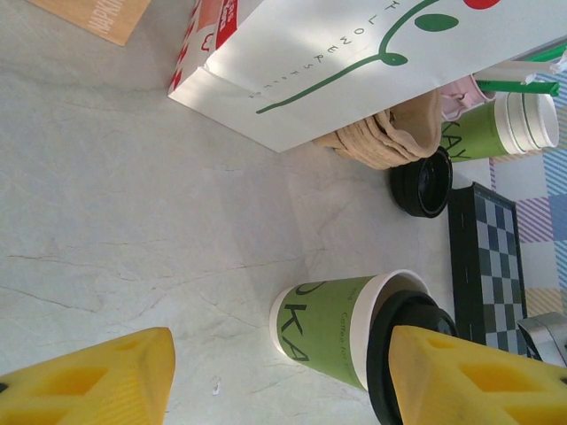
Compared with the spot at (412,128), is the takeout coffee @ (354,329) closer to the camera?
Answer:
Yep.
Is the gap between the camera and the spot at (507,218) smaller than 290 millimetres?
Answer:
Nope.
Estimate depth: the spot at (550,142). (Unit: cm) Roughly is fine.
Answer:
Estimated at 44 centimetres.
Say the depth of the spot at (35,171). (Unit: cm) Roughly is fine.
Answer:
20 centimetres, roughly.
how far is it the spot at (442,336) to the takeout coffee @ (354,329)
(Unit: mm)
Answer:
I get 139 millimetres.
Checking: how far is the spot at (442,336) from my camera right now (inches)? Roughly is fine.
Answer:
I'd estimate 3 inches.
